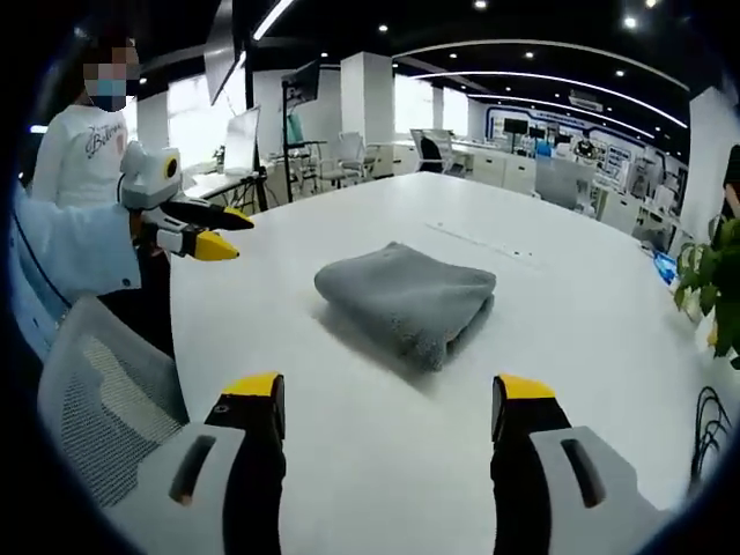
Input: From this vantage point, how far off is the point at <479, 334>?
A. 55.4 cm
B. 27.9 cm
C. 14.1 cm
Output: B
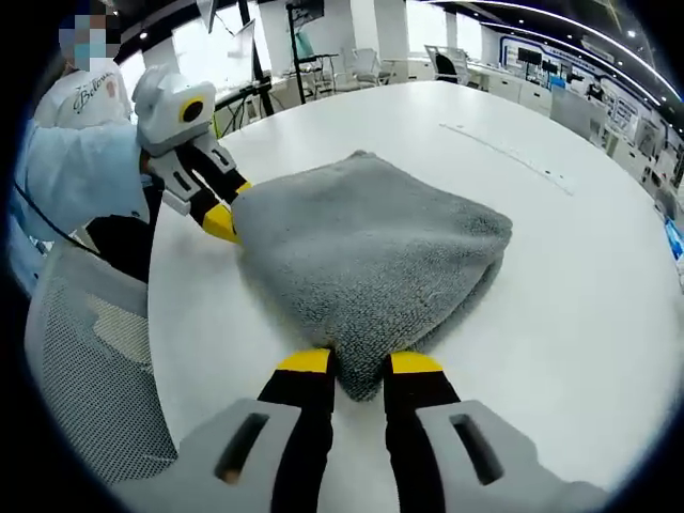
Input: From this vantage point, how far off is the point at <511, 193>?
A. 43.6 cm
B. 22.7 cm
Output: B
